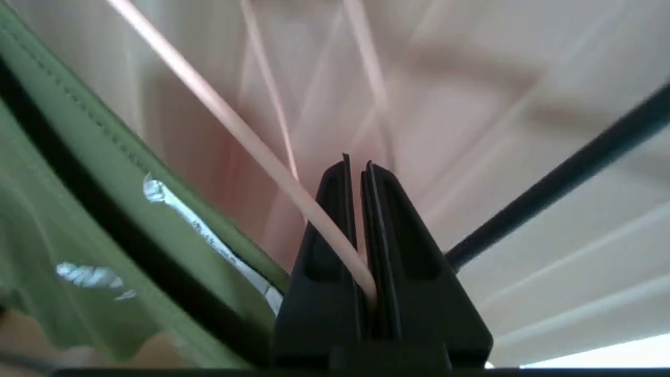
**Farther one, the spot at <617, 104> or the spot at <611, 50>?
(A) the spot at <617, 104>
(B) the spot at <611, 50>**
A

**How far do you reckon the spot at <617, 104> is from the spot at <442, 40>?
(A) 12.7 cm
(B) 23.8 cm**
B

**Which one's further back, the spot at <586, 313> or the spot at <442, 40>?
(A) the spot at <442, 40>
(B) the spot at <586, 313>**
B

